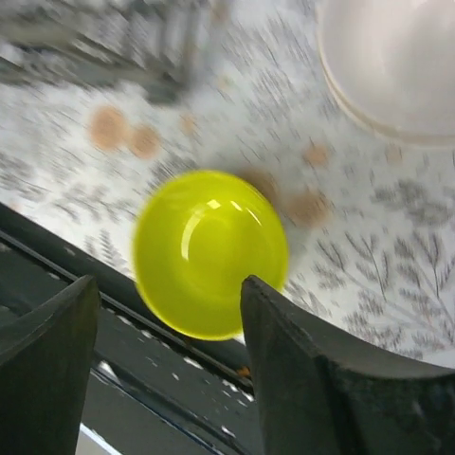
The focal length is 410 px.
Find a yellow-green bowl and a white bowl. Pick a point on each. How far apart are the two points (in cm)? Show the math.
Yellow-green bowl: pixel (209, 241), depth ≈ 32.0 cm
White bowl: pixel (444, 68), depth ≈ 24.1 cm
Gap in the image plane ≈ 16.8 cm
Depth gap = 32.0 − 24.1 = 7.9 cm
Straight-line distance = √(gap in the image plane² + depth gap²) = √(16.8² + 7.9²) = 18.6 cm
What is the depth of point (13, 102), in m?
0.419
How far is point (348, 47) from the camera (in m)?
0.216
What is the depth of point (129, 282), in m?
0.367
